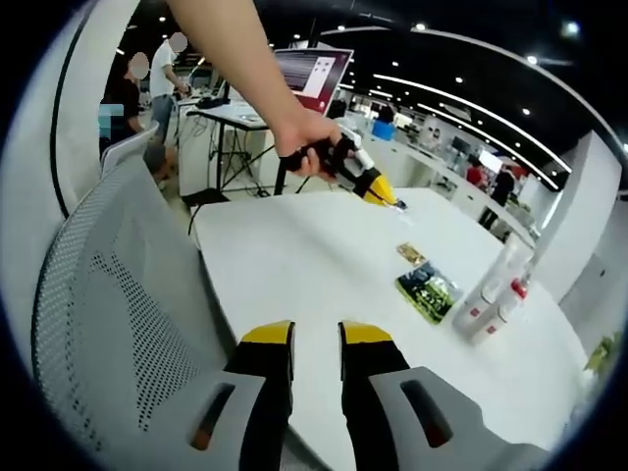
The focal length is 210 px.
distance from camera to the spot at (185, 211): 1425 mm
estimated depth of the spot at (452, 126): 4275 mm
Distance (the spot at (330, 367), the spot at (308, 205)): 357 mm
